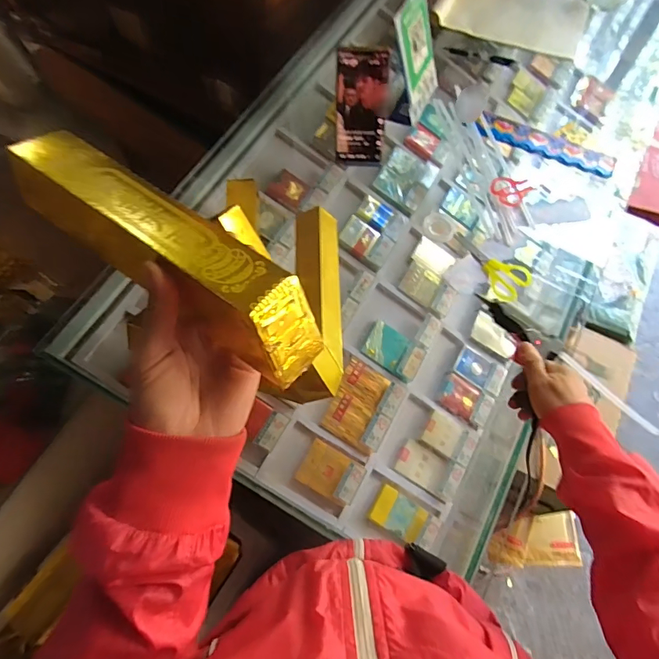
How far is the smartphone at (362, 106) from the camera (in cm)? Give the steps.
Edges: (364, 48), (357, 165)
Real span across the line of sight ≈ 17.2 cm
Span in the image = √((364 − 357)² + (165 − 48)²) = 117 px
Focal length ≈ 450 px
Distance from the camera = focal length × real span ÷ span in the image = 450 × 17.2 ÷ 117 = 66.2 cm
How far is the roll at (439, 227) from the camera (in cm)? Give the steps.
Edges: (422, 227), (456, 227)
Real span across the line of sight ≈ 5.1 cm
Span in the image = 456 − 422 = 34 px
Distance from the camera = focal length × real span ÷ span in the image = 450 × 5.1 ÷ 34 = 67.5 cm
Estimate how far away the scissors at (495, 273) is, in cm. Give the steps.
Edges: (461, 243), (531, 275)
Real span across the line of sight ≈ 10.9 cm
Span in the image = √((531 − 461)² + (275 − 243)²) = 77 px
Distance from the camera = focal length × real span ÷ span in the image = 450 × 10.9 ÷ 77 = 63.7 cm
